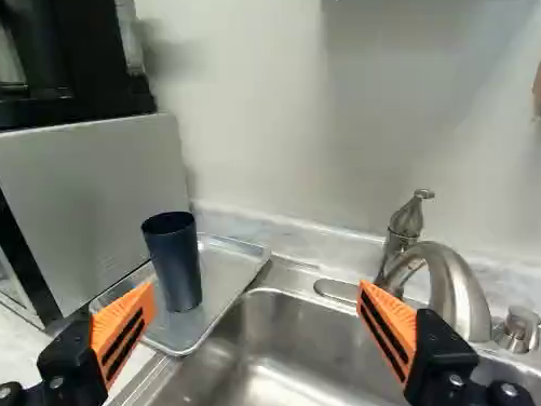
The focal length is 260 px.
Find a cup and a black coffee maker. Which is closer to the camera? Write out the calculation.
Cup: pixel (175, 262), depth ≈ 41.7 cm
Black coffee maker: pixel (32, 41), depth ≈ 36.1 cm
Comparison: 36.1 < 41.7
Answer: black coffee maker
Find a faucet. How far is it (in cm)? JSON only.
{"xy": [455, 284], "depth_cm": 24.2}
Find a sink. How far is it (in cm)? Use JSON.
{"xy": [271, 365], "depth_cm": 56.4}
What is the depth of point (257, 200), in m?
0.64
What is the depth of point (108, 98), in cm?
44.1
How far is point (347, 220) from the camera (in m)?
0.56
